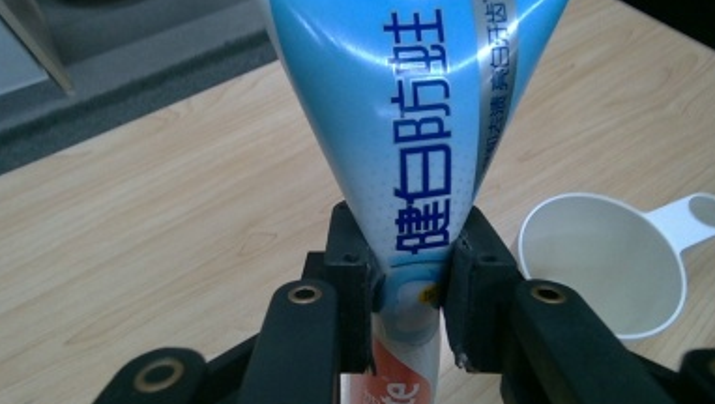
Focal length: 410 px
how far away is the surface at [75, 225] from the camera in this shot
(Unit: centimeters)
32.5 cm

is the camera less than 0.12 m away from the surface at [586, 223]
no

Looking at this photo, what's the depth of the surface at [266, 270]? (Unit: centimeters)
29.8 cm

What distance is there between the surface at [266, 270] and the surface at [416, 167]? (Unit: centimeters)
24.3 cm

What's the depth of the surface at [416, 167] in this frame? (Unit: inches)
3.0 in

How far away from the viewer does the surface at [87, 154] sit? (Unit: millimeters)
366 mm

